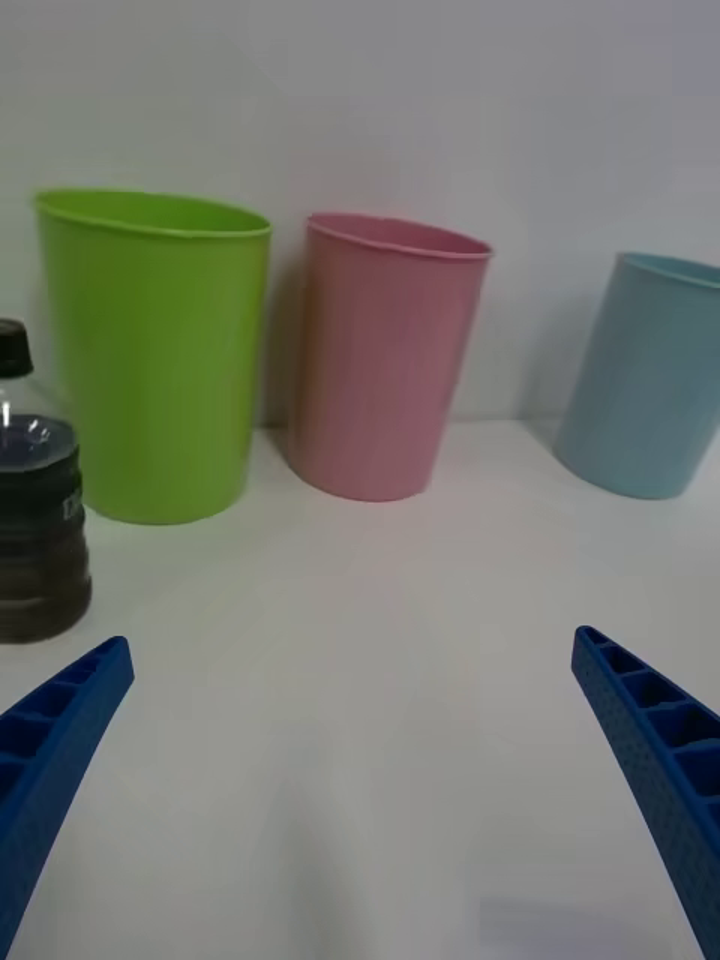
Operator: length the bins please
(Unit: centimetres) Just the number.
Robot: 27.0
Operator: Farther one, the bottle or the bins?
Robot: bins
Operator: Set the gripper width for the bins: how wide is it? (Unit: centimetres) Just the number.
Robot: 15.2
